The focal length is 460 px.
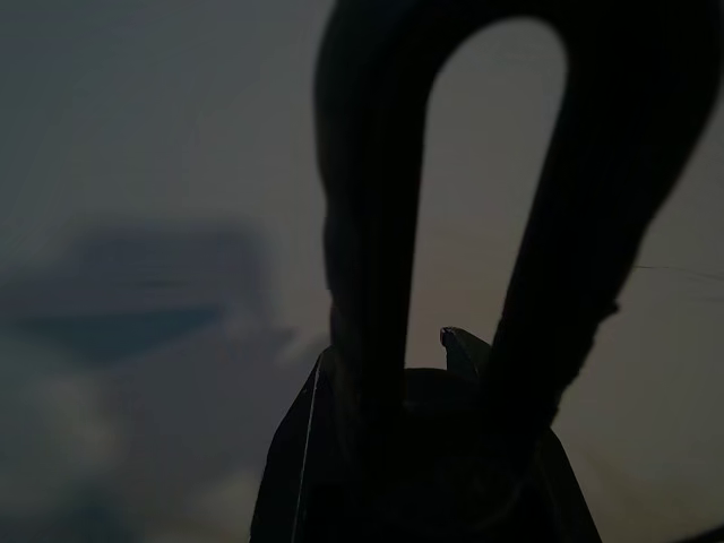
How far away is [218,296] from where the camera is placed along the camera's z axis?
20.3 cm

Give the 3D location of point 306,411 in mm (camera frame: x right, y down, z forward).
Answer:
(-9, 23, 74)

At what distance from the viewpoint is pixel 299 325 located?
212 mm

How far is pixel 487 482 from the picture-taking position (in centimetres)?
6.6

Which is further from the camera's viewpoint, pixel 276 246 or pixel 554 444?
pixel 276 246

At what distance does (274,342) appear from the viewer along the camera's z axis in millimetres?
214

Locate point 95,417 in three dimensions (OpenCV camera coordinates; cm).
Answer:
(-13.7, 7.7, 23.4)

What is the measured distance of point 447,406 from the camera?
7.5cm

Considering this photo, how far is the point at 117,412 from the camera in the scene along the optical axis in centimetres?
23.2

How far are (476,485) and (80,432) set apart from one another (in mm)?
248

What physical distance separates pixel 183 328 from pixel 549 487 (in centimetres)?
17.7

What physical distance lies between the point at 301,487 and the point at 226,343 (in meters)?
0.157

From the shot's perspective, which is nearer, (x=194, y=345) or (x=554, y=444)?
(x=554, y=444)

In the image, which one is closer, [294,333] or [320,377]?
[320,377]

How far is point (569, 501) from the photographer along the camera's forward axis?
2.78 inches

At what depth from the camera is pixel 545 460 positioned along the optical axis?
7.2 centimetres
